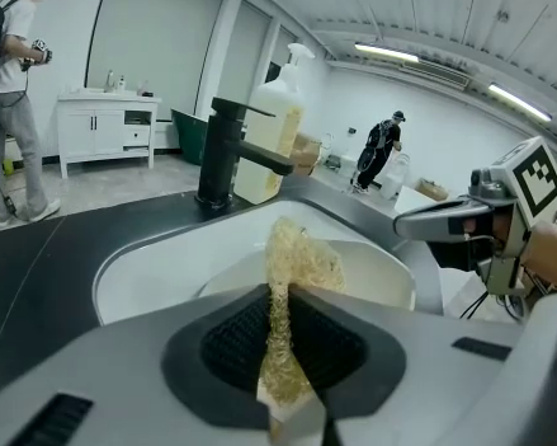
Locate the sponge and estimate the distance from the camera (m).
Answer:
(302, 257), 0.121 m

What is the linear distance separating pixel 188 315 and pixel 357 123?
5114 millimetres

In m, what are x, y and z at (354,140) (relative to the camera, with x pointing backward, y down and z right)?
(-4.263, -1.996, 1.906)

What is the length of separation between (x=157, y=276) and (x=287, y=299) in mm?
210

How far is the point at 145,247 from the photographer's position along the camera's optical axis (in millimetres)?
222

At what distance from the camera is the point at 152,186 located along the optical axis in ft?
5.671

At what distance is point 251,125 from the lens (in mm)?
303

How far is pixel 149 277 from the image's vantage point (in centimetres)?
22.0

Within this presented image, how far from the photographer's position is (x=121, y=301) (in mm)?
163

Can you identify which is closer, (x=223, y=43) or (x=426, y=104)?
(x=223, y=43)

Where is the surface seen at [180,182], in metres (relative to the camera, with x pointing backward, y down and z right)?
(-1.991, -0.440, -1.114)

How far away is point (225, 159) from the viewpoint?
286mm

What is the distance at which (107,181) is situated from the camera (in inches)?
59.05

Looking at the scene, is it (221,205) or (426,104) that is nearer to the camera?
(221,205)

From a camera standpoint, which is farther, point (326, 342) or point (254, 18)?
point (254, 18)

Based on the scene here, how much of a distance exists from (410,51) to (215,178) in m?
4.317

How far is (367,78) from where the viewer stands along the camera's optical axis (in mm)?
3584

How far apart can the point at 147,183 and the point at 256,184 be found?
1945mm
